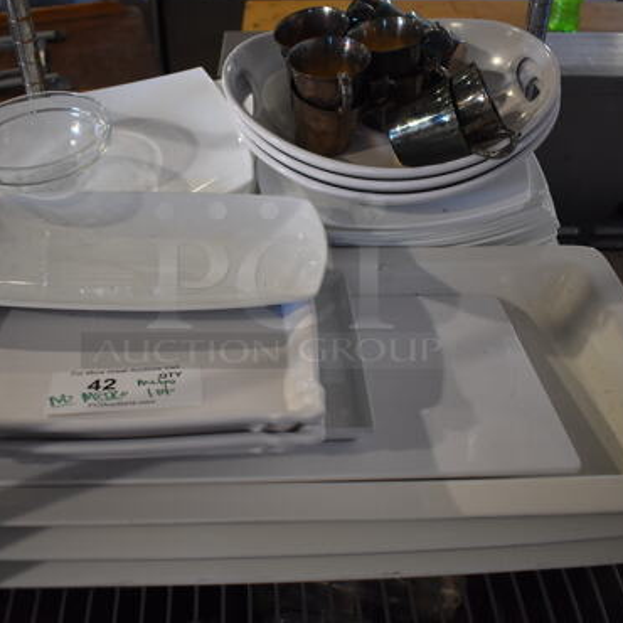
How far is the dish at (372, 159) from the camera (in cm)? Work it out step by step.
Endpoints: (238, 118), (562, 95)
Actual span ~ 33.0 cm
Span in pixels = sqrt((562 - 238)**2 + (118 - 95)**2) = 325 px
Focal length ~ 770 px
Depth = focal length * actual span / span in pixels = 770 * 33.0 / 325 = 78.2 cm
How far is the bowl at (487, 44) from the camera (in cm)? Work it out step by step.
Endpoints: (224, 92), (560, 67)
Actual span ~ 34.3 cm
Span in pixels = sqrt((560 - 224)**2 + (92 - 67)**2) = 337 px
Depth = focal length * actual span / span in pixels = 770 * 34.3 / 337 = 78.4 cm
